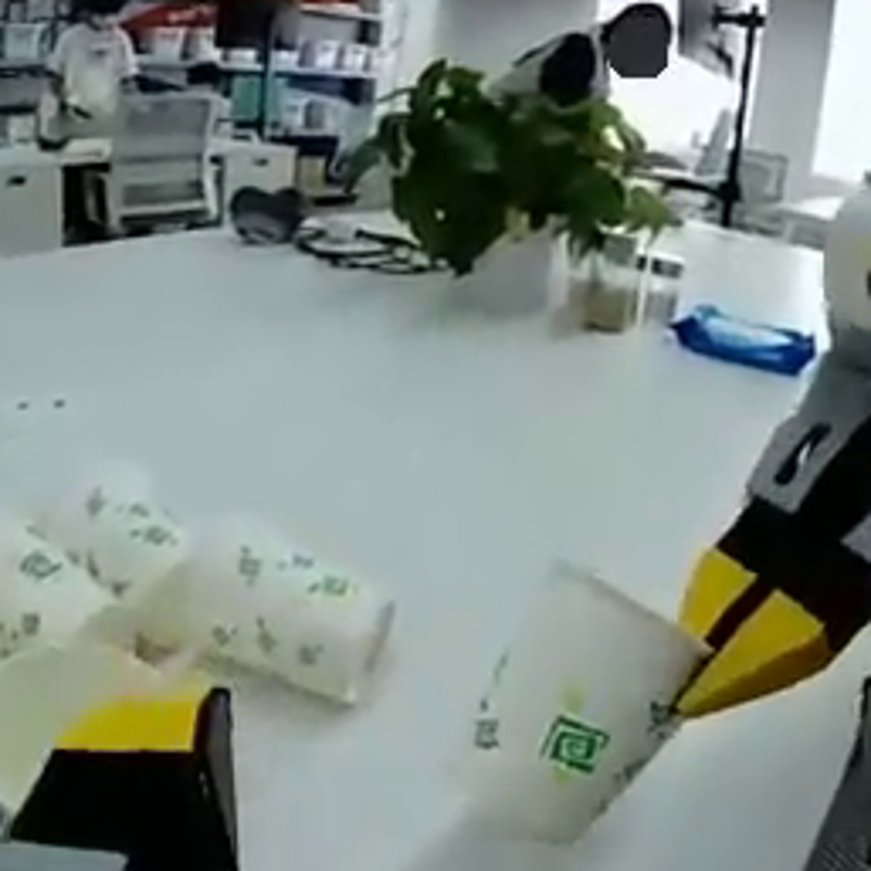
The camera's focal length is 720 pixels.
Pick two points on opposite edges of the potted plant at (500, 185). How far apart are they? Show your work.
Actual size: about 29.2 cm
Edge pixels: (424, 250), (603, 99)
Size in the image = sqrt((603 - 424)^2 + (250 - 99)^2) = 234 px
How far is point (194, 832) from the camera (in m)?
0.061
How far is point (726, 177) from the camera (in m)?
2.244
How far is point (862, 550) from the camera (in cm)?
18.8
